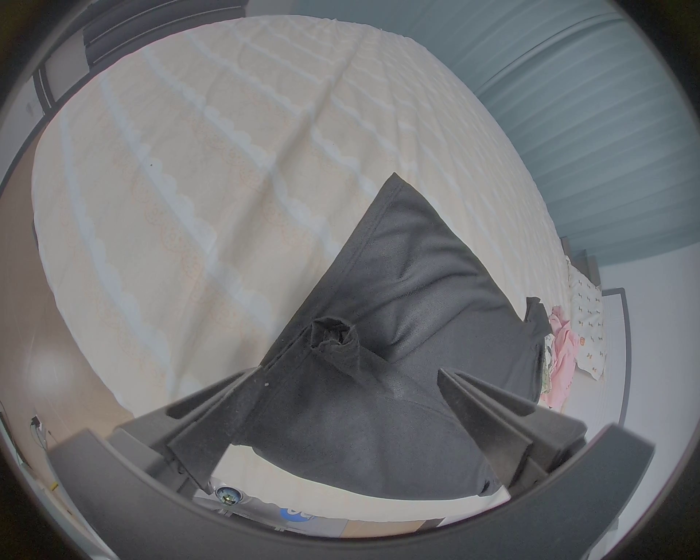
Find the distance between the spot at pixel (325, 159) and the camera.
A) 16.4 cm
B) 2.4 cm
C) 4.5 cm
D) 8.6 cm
A)
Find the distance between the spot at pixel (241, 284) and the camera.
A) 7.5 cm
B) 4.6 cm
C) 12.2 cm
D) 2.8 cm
C)
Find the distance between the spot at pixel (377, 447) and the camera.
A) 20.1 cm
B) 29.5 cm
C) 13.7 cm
C)
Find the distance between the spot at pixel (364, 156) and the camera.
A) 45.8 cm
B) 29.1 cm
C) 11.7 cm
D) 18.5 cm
D)
